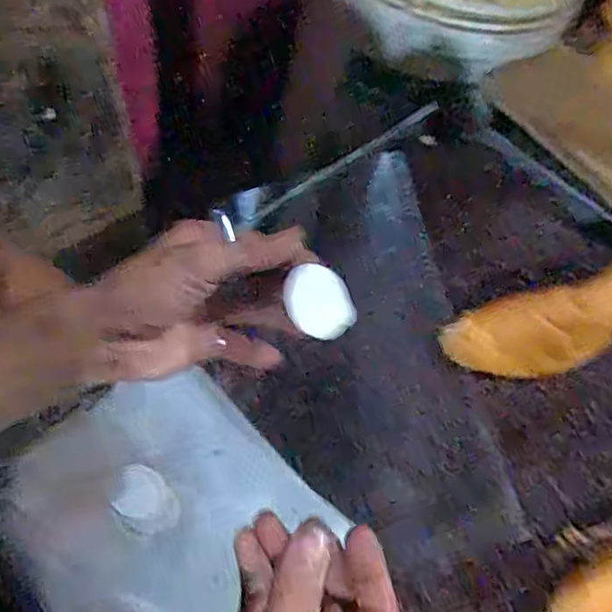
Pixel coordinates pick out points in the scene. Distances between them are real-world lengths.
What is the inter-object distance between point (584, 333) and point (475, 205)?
241mm

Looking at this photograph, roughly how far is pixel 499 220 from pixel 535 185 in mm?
50

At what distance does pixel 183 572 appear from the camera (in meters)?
0.47

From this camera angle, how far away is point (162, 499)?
18.46 inches

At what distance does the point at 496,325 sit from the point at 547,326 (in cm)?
3.7

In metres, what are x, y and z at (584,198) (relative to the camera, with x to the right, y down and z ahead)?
(0.282, -0.112, 0.687)

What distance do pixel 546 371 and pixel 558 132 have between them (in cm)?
34.8

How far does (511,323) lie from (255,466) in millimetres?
229

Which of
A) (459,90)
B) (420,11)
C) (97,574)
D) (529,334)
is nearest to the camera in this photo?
(97,574)

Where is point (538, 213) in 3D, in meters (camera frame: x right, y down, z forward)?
(0.241, -0.099, 0.698)

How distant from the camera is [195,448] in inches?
19.06

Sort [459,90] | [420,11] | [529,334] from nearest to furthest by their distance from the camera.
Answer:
[529,334]
[420,11]
[459,90]

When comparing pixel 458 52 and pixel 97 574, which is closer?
pixel 97 574

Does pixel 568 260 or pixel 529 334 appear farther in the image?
pixel 568 260

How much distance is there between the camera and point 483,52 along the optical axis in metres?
0.70

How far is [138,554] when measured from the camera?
0.47 m

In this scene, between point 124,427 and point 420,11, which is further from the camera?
point 420,11

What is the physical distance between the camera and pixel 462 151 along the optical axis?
0.72m

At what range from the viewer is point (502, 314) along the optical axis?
20.16 inches

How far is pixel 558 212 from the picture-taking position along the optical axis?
692 mm

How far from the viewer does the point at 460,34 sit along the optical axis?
0.69 metres

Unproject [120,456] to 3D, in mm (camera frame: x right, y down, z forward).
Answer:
(-139, 112, 460)

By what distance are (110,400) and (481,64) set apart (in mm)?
537
